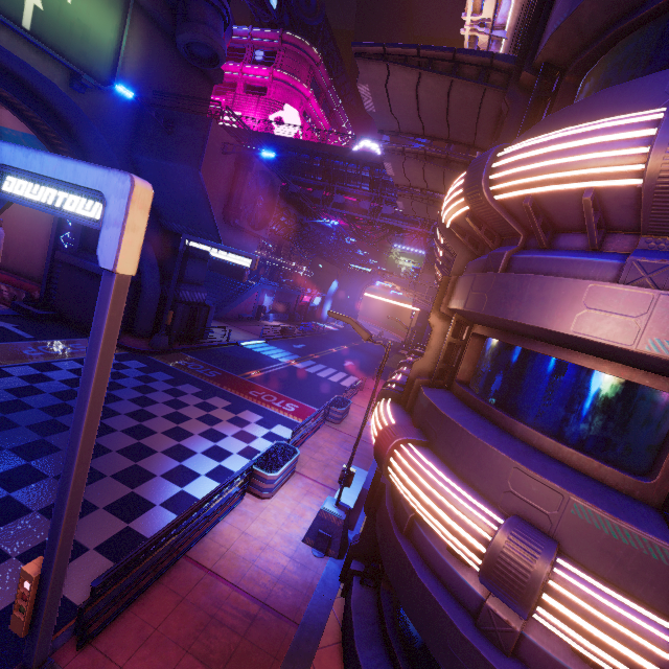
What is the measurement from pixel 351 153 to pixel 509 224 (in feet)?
95.3

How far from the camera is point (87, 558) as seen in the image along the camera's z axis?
23.3 ft

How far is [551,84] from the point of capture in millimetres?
6180

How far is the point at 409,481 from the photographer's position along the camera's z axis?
16.1 feet

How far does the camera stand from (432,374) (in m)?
7.37

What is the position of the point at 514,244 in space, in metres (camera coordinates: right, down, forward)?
(2.87, -1.44, 5.32)

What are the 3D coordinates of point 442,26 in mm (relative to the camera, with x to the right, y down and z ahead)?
(23631, -67240, 73062)

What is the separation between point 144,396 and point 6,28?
15.5 metres

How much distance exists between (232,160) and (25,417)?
53.4ft

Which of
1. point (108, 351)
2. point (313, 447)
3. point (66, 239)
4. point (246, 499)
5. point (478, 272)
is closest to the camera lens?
point (108, 351)

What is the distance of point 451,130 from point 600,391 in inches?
384

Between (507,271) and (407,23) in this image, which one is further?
(407,23)

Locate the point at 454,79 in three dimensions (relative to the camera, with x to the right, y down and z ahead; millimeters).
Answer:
(2840, -6040, 7938)

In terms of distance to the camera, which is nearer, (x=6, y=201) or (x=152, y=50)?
(x=6, y=201)

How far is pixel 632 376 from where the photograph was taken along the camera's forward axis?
3869 millimetres

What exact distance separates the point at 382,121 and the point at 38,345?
18.8 metres

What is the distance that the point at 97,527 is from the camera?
7875 millimetres

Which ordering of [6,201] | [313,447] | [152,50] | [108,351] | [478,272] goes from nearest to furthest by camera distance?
[108,351], [6,201], [478,272], [313,447], [152,50]

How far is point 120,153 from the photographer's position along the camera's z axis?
1870 centimetres

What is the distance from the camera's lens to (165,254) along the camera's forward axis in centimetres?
2362

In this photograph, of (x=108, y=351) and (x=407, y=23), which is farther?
(x=407, y=23)

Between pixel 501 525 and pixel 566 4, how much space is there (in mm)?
7767

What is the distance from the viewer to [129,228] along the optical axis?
346cm
